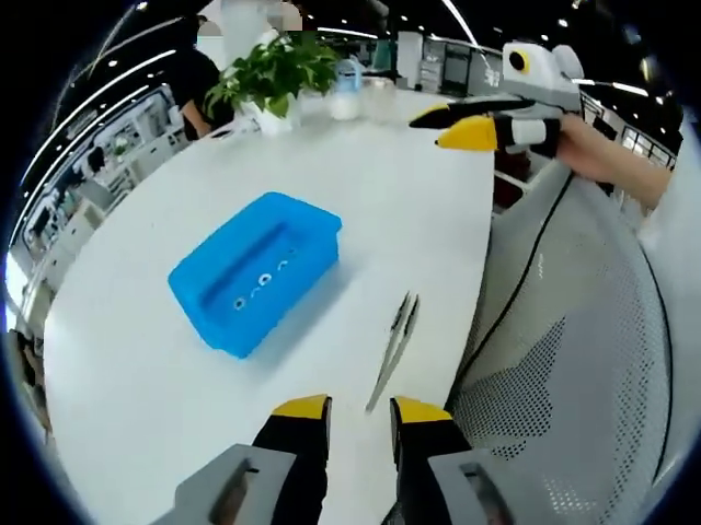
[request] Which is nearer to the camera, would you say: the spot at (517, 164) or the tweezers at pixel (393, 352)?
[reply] tweezers at pixel (393, 352)
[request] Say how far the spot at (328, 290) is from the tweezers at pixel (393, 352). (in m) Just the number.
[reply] 0.093
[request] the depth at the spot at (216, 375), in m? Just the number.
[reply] 0.182
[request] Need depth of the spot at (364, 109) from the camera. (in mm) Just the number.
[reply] 583
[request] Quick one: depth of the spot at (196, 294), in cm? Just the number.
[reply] 21.9
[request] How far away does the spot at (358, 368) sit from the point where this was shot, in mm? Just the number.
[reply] 193
